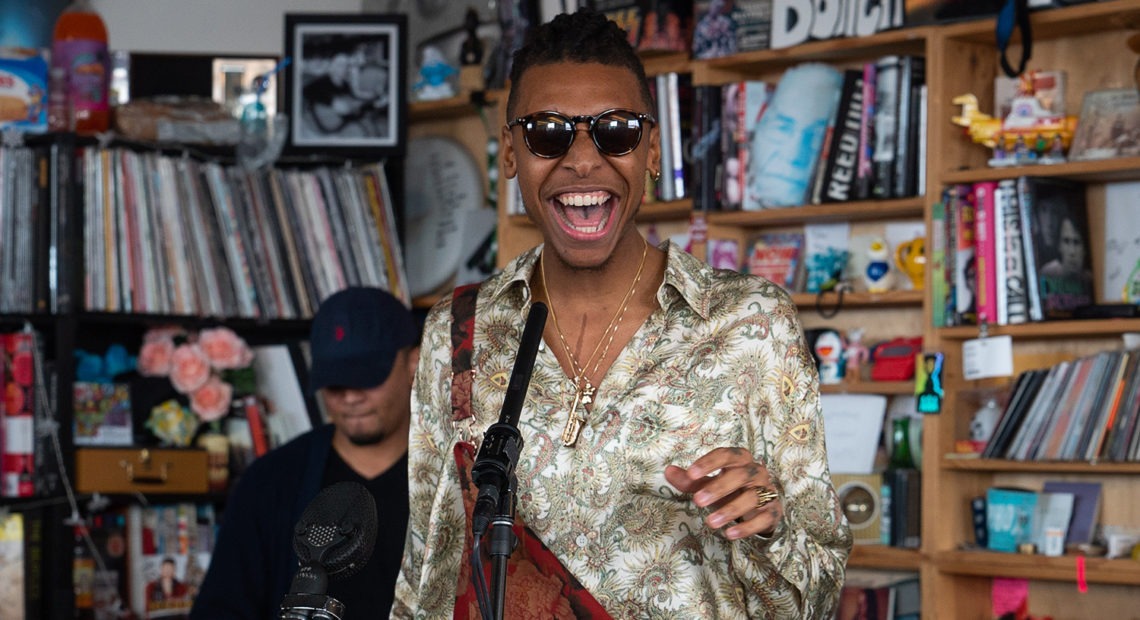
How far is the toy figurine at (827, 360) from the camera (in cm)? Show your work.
Edge pixels: (828, 329), (831, 384)
Actual size ≈ 13.8 cm
Size in the image = sqrt((831 - 828)^2 + (384 - 329)^2) = 55 px
Focal length ≈ 1540 px
Distance from the camera = focal length * actual size / size in the image = 1540 * 13.8 / 55 = 386.4 cm
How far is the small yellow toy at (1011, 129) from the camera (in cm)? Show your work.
Edge pixels: (951, 119), (1077, 119)
Actual size ≈ 28.5 cm
Size in the image = 1077 - 951 = 126 px
Distance from the camera = focal length * actual size / size in the image = 1540 * 28.5 / 126 = 348.3 cm
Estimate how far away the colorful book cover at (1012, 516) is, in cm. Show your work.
Edge pixels: (1012, 488), (1012, 552)
Actual size ≈ 14.5 cm
Size in the image = 552 - 488 = 64 px
Distance from the camera = focal length * actual size / size in the image = 1540 * 14.5 / 64 = 348.9 cm
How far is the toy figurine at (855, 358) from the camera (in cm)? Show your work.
Edge pixels: (856, 328), (856, 381)
Actual size ≈ 13.4 cm
Size in the image = 381 - 328 = 53 px
Distance from the camera = focal length * actual size / size in the image = 1540 * 13.4 / 53 = 389.4 cm
